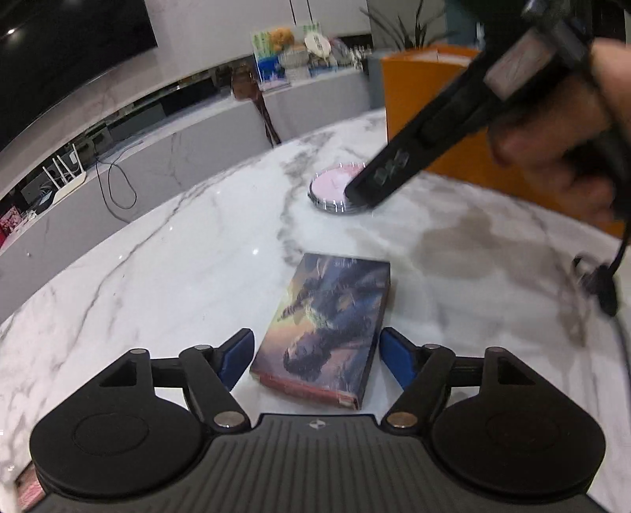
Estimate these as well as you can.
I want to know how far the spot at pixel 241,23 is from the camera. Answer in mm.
I'd say 1035 millimeters.

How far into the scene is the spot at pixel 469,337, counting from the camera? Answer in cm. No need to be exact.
The spot at pixel 469,337 sits about 16 centimeters away.

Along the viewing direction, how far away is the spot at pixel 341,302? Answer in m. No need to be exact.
Depth: 0.16 meters.

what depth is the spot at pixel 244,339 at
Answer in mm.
The depth is 128 millimeters.

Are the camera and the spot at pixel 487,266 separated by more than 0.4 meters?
Nope

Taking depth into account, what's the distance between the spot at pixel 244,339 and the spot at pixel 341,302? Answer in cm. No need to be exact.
I get 6 centimeters.

